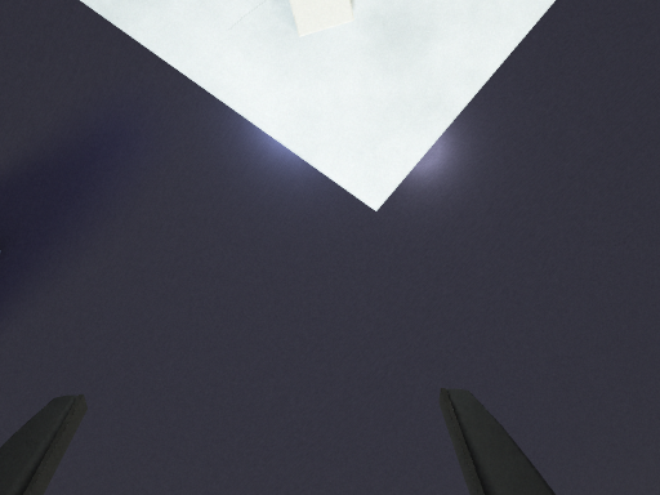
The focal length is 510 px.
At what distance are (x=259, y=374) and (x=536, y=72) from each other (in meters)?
1.143

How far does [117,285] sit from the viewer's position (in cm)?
143.9

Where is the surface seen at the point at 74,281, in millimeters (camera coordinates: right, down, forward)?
(-728, 98, 1429)

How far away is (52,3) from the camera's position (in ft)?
3.676

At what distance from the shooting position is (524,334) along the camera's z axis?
5.121 ft

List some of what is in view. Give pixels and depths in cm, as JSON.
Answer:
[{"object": "block", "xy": [321, 7], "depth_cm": 30.7}]

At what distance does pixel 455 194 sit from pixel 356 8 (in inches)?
41.92

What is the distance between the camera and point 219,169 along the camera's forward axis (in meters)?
1.300

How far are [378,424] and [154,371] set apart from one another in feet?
2.479

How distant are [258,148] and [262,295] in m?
0.432

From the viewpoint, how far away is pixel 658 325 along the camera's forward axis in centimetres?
156.2

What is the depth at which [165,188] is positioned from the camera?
1.317m

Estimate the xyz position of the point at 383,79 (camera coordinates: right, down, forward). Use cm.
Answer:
(3.7, -11.6, 35.4)

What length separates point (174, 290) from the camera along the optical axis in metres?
1.453

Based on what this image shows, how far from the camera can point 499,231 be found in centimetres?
140.4

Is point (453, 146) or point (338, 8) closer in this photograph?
point (338, 8)
